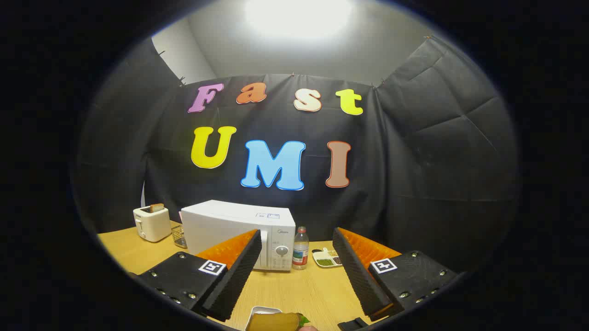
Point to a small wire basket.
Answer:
[179, 235]

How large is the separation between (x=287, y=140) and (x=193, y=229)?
68.7 cm

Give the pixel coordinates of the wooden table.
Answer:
(304, 289)

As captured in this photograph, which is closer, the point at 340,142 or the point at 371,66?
the point at 340,142

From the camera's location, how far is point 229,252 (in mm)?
93

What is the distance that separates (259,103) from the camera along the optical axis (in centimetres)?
88.9

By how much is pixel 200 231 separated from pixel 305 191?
560 mm

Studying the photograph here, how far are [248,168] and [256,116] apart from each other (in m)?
0.386

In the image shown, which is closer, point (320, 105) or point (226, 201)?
point (226, 201)

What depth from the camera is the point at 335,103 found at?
0.888 m

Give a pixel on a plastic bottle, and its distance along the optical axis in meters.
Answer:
(300, 248), 0.455 meters

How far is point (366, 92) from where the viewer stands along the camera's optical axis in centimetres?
89.5

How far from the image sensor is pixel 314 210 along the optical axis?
79.1 centimetres

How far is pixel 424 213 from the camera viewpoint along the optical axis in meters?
0.481

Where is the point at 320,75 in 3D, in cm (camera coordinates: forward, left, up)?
(100.9, -17.9, 91.9)

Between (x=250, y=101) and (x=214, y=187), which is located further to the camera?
(x=250, y=101)

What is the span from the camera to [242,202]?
2.569 ft

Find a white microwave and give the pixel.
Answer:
(239,231)

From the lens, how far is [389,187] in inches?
28.35

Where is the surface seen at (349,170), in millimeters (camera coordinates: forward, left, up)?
(826, -287, 8)

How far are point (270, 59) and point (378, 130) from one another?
1387mm

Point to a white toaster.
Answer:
[152, 222]

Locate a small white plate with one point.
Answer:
(264, 310)
